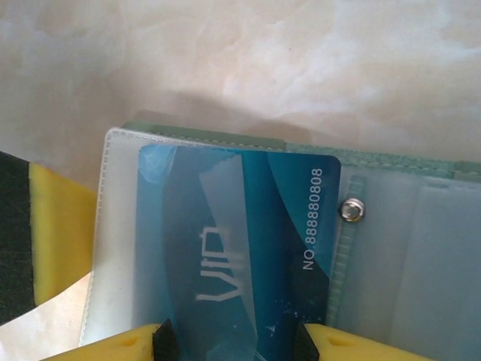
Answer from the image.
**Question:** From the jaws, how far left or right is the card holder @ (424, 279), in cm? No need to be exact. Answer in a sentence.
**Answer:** In the left-right direction, the card holder @ (424, 279) is displaced from the claw by 5 cm to the right.

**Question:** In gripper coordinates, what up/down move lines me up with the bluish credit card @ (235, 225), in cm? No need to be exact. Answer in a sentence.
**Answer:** The up/down offset of the bluish credit card @ (235, 225) from the tool axis, in the end effector's frame, is 3 cm up.

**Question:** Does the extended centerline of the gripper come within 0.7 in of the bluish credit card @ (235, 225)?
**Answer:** No

